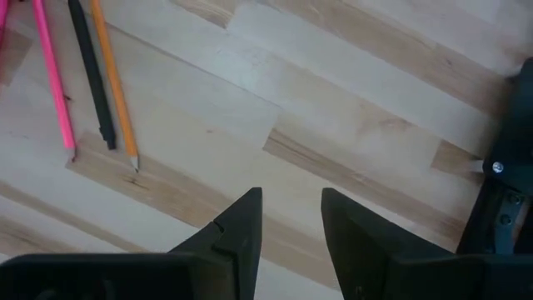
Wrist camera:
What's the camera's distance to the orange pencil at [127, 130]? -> 24 centimeters
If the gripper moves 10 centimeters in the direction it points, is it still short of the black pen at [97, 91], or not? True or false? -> True
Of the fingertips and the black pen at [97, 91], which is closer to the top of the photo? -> The black pen at [97, 91]
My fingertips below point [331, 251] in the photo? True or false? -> False
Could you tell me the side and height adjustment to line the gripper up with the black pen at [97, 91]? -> Left: 16 centimeters; up: 2 centimeters
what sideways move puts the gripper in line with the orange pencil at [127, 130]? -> Left: 14 centimeters
